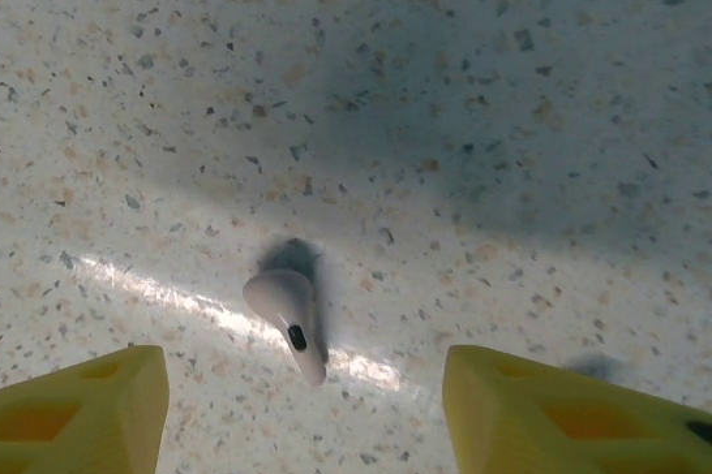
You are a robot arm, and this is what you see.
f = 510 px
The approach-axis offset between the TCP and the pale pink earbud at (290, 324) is 0.021 metres.
